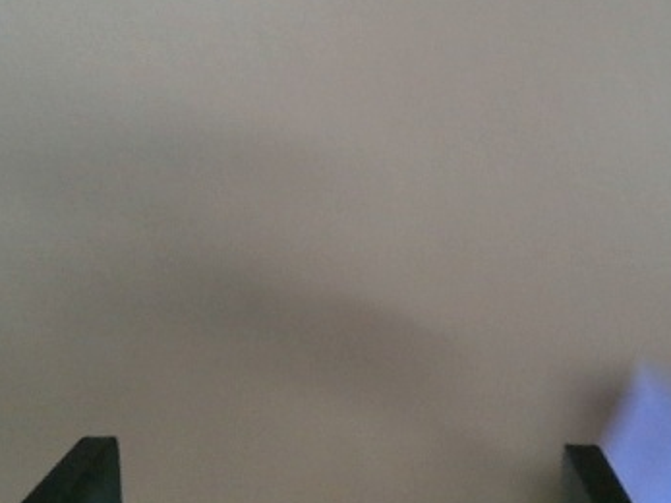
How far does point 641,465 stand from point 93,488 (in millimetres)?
219

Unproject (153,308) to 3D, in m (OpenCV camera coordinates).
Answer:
(-0.076, 0.023, 0.324)

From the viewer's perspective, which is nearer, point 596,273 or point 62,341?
point 596,273

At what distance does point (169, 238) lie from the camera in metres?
0.318

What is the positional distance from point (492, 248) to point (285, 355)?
96 mm

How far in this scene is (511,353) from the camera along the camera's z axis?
0.295m

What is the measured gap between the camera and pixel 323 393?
1.030ft

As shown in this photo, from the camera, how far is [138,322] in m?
0.326

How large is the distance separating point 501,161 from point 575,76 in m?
0.042

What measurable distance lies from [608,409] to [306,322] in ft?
0.408

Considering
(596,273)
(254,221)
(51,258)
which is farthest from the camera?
(51,258)

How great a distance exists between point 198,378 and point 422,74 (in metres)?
0.157

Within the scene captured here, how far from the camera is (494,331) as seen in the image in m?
0.295

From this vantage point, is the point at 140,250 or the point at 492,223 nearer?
the point at 492,223

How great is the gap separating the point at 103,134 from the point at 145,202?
33 millimetres

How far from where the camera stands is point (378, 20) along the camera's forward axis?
0.285 metres

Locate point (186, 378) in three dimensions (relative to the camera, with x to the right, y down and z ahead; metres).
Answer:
(-0.062, 0.053, 0.326)

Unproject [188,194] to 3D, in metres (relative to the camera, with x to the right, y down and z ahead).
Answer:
(-0.060, -0.024, 0.313)

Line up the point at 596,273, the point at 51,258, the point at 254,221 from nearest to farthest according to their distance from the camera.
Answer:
the point at 596,273
the point at 254,221
the point at 51,258

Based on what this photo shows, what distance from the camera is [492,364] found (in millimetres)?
297

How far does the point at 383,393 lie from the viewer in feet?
1.012

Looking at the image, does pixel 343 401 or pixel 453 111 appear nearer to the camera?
pixel 453 111

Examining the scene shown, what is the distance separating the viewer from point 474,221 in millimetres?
290
